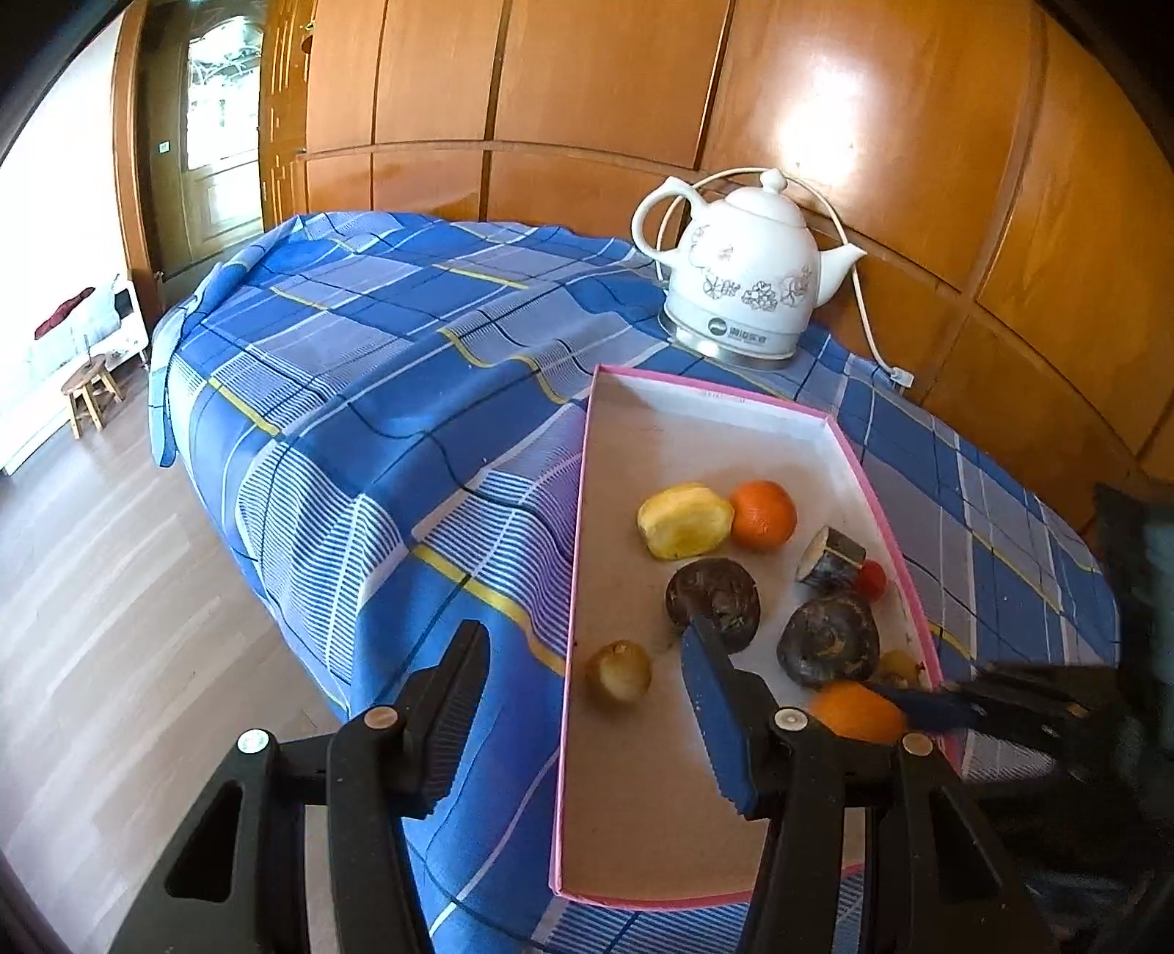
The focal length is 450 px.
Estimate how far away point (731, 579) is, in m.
0.195
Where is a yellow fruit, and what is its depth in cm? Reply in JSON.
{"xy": [682, 521], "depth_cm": 22.2}
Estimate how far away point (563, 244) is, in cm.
60.1
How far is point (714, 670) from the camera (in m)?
0.095
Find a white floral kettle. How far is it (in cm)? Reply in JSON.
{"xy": [752, 273], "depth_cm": 33.8}
